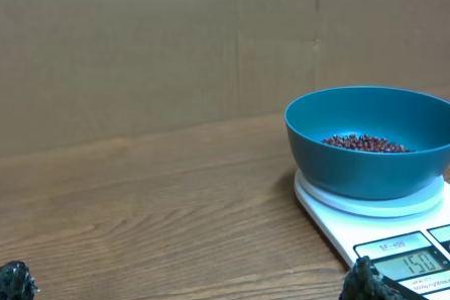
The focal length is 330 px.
Input: what's the side-to-side gap from the fingers to the scale seen at column 434, row 253
In millimetres, please. No need to be exact.
Output: right by 206
Input: How far is the bowl seen at column 377, row 141 displaced sideways from the gripper fingers? In millimetres, please. No need to be exact.
Output: right by 217
Input: Checking: how far is the bowl seen at column 377, row 141 from my camera right now? In millimetres, please. No need to be exact.
Output: 382
